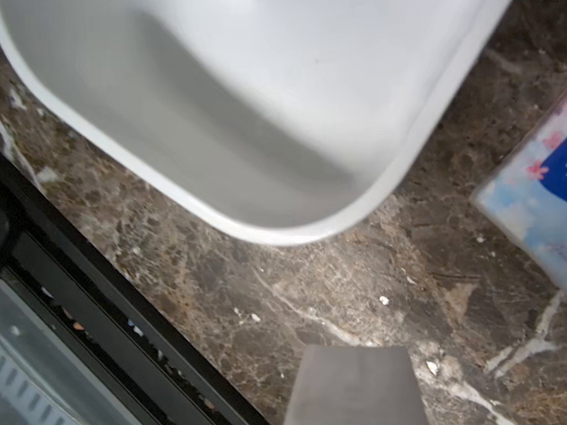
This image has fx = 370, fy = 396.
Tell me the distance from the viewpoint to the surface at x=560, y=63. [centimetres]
It's 13.5cm away.

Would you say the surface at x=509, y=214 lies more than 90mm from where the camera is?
Yes

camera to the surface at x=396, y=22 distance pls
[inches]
I'd say 6.1in.

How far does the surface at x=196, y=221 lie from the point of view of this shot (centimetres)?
Estimated at 20.8cm.

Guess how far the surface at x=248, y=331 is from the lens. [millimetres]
It's roughly 204mm from the lens.

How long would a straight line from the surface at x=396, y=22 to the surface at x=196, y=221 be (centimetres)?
Just about 13.2cm.

